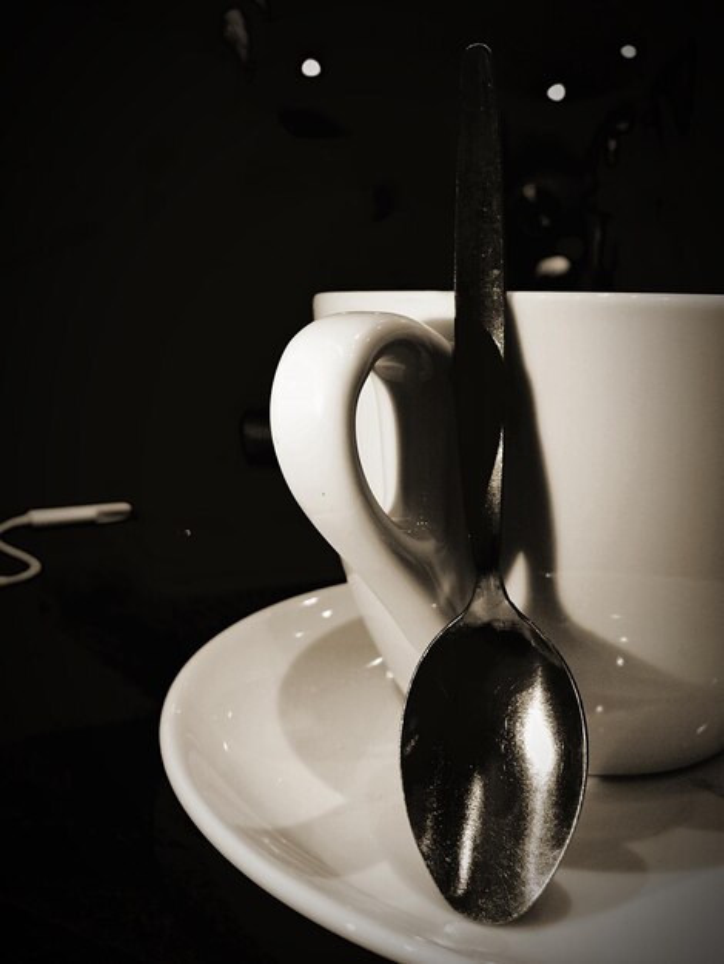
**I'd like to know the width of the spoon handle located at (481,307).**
Approximately 0.7 cm

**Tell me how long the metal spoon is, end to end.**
Approximately 13.4 cm

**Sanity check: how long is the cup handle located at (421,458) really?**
Approximately 5.2 cm

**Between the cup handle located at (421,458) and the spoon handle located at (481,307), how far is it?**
Approximately 2.7 cm

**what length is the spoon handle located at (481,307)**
Approximately 8.4 cm

